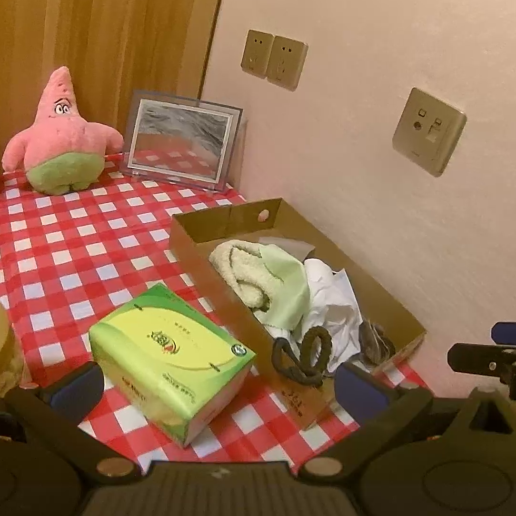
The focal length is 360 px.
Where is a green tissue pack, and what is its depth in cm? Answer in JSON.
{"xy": [180, 367], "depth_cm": 29.4}
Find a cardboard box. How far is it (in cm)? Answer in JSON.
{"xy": [193, 247], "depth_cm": 46.2}
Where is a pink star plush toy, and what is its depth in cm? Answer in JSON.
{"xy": [61, 152], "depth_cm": 54.3}
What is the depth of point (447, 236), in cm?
37.4
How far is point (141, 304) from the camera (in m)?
0.341
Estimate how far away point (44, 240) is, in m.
0.506
